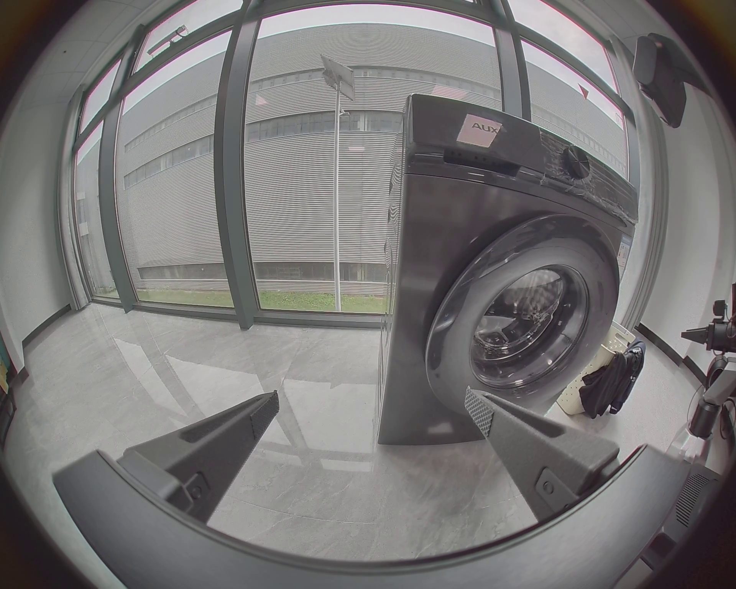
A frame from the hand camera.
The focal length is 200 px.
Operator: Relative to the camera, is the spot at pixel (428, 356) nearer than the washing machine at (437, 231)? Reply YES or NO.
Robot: NO
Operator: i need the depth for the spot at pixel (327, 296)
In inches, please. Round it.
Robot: 45
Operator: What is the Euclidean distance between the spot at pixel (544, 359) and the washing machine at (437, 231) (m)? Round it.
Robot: 0.42
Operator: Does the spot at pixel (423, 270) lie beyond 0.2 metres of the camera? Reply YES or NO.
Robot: YES
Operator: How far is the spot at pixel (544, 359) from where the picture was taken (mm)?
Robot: 371
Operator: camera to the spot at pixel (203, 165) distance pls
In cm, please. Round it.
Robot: 82
